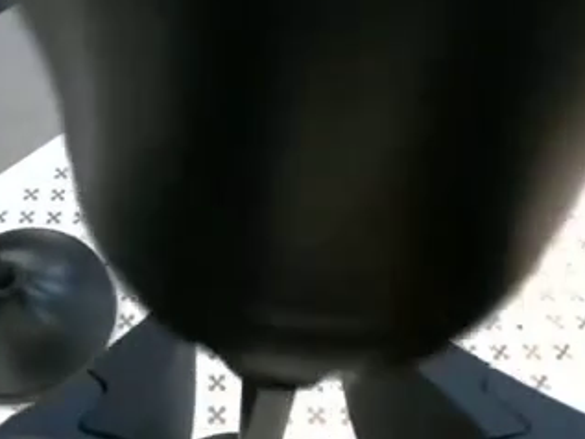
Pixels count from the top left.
The depth of pixel 139,417 is 6.1 cm.
Pixel 504,395 has a depth from the camera of 7.1 cm.
In camera coordinates, pixel 519,355 has a depth of 23.2 cm.
Of pixel 200,384 and pixel 91,393, the one in front from the camera's view is pixel 91,393.
Pixel 226,415 appears at a camera distance of 20.9 cm.
The distance from the camera to pixel 148,432 is 6.4 cm.
The distance separating pixel 504,395 and pixel 226,415 is roughly 15.5 cm.
